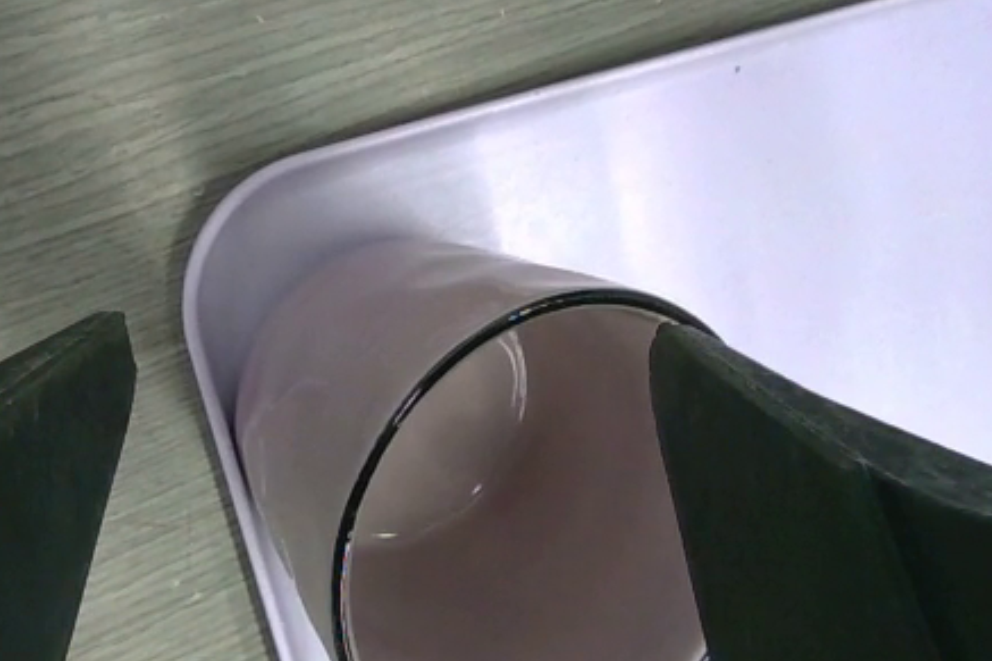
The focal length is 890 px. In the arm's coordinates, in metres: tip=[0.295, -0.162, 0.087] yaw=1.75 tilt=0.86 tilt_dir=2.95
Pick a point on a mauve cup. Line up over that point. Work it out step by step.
Mauve cup: at (443, 414)
Where the gripper would land: (389, 338)
Error right in the image ≈ 0.042 m
Error up in the image ≈ -0.036 m
Image right, in the arm's axes = (cos(yaw), sin(yaw)) = (cos(1.75), sin(1.75)) = (-0.178, 0.984)
Image up, in the arm's axes = (-sin(yaw), cos(yaw)) = (-0.984, -0.178)
Move = error right × image right + error up × image up = 0.042 × (-0.178, 0.984) + (-0.036) × (-0.984, -0.178) = (0.028, 0.048) m
New position = tip + move = (0.295, -0.162) + (0.028, 0.048) = (0.323, -0.114) m
Length of the move = √(0.028² + 0.048²) = 0.056 m
Lined up before moving (within 0.02 m)? 0.056 ≥ 0.02, so no
